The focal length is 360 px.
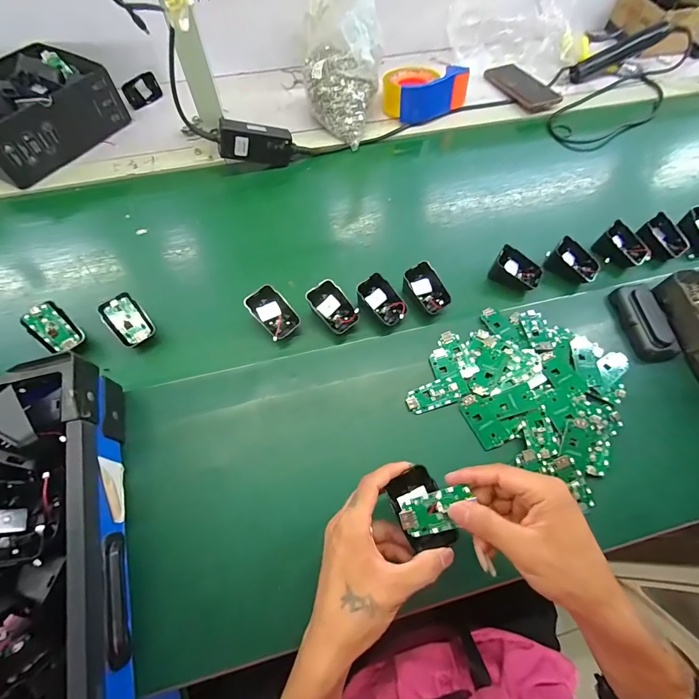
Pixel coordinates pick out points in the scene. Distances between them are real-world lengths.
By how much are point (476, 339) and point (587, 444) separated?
0.560ft

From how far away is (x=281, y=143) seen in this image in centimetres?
60.4

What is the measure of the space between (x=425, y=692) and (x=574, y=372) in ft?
1.315

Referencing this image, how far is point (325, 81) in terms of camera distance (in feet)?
2.013

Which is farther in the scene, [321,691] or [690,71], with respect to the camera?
[690,71]

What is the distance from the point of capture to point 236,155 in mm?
593

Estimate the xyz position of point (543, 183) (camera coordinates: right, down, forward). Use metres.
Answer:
(0.340, -0.291, 0.635)

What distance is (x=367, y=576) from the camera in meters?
0.273

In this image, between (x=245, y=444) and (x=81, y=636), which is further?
(x=245, y=444)

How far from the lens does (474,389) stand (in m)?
0.445

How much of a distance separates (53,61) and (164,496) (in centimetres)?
80.3

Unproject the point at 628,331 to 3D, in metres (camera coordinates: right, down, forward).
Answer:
(0.378, -0.025, 0.491)

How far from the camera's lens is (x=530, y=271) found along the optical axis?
20.54 inches

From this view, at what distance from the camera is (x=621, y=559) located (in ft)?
2.670

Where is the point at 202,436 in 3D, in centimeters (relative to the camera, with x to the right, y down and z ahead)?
(-16.9, 10.0, 41.6)

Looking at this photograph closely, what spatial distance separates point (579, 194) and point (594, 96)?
0.267 m

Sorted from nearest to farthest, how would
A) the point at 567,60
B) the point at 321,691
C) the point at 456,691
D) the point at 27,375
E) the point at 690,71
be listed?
the point at 321,691 < the point at 27,375 < the point at 456,691 < the point at 567,60 < the point at 690,71

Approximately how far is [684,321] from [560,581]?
1.365 ft

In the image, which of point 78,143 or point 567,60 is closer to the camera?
point 78,143

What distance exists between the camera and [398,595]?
0.892 feet

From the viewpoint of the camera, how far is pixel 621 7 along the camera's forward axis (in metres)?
0.854

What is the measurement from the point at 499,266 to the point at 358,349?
0.231m

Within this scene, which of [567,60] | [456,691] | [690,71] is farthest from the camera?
[690,71]
